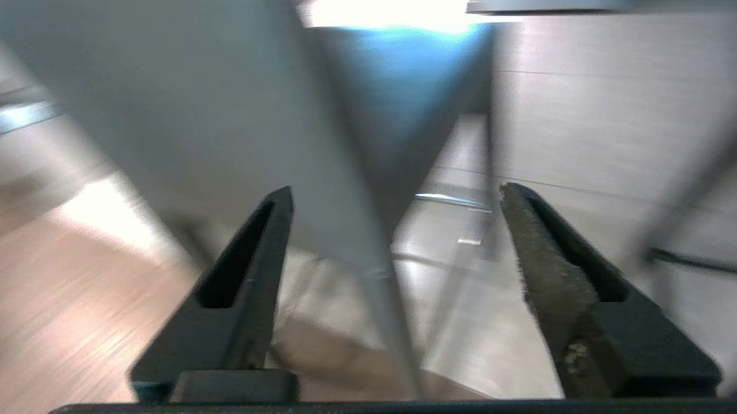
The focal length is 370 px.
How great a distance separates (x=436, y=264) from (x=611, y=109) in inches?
32.13

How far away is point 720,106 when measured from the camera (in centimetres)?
110.9

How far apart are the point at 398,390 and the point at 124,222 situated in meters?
1.126

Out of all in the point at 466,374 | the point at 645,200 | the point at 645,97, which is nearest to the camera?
the point at 466,374

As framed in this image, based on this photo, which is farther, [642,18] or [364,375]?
[642,18]

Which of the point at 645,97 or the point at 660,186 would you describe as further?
the point at 645,97

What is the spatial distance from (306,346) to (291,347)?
36 mm

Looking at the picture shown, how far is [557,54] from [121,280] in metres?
1.759

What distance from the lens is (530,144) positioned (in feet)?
3.818

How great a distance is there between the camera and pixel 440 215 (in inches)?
40.76

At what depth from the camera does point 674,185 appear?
958mm

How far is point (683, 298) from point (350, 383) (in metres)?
0.712

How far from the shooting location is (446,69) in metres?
0.443

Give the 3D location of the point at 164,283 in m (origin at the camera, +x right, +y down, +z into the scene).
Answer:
(-0.591, 0.219, 1.069)

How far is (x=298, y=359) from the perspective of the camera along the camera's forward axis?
2.734 feet

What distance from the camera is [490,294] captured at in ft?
2.788

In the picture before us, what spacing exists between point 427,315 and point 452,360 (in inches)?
4.49

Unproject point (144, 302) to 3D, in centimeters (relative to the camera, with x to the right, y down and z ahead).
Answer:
(-62.9, 26.7, 103.5)

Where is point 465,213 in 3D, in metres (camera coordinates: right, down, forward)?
(0.267, 0.015, 1.029)

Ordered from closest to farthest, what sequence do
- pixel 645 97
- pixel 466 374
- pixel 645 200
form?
pixel 466 374 < pixel 645 200 < pixel 645 97

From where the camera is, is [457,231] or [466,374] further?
[457,231]

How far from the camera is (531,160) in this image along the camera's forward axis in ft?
3.661

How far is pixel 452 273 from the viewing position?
2.967ft
